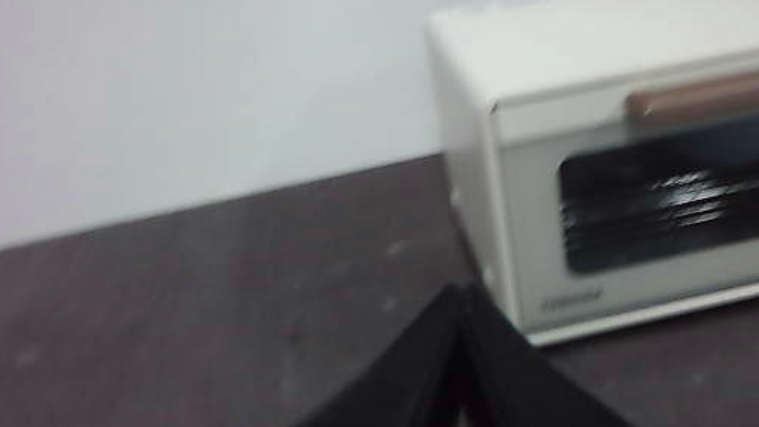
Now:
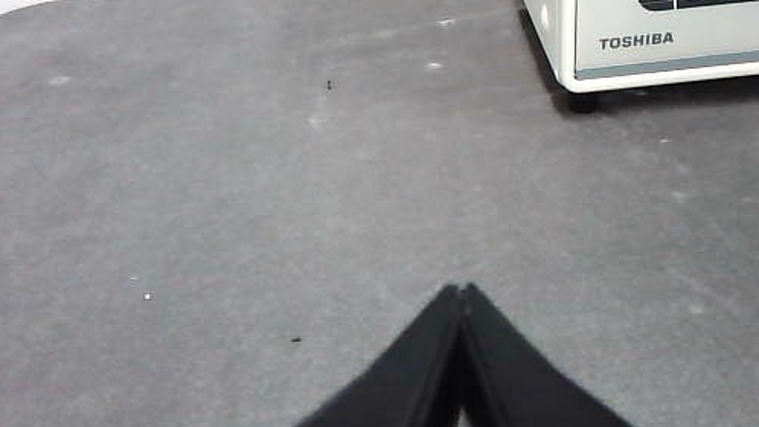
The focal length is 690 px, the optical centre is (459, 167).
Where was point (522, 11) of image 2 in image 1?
[463, 228]
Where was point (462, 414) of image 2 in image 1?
on the gripper
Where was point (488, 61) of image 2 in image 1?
hidden
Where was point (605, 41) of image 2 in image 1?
[546, 303]
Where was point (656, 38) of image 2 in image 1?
[588, 296]
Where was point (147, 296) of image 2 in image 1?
out of view
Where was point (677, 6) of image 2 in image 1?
[602, 270]
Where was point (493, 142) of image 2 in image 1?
hidden
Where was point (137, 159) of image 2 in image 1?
out of view
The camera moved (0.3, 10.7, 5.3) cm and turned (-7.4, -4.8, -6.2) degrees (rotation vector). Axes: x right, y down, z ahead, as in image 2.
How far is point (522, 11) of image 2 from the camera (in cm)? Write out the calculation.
Same point in image 1: (463, 228)
Lens distortion: small
Corrected for the turn = (463, 228) rotated by (7.4, 4.8, 6.2) degrees = (519, 142)
Disparity in y = 142 − 11 = 131 px
Pixels from centre = 142 − 167 = -25 px
Depth = (focal length × move down − pixels from centre × move ahead) ÷ disparity = (690 × 10.7 − (-25) × 5.3) ÷ 131 = (7383 − (-132.5)) ÷ 131 = 7515.5 ÷ 131 = 57.4 cm
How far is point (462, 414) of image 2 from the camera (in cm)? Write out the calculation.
Same point in image 1: it moves with the camera, so can't triangulate
Estimated depth ≈ 12.2 cm
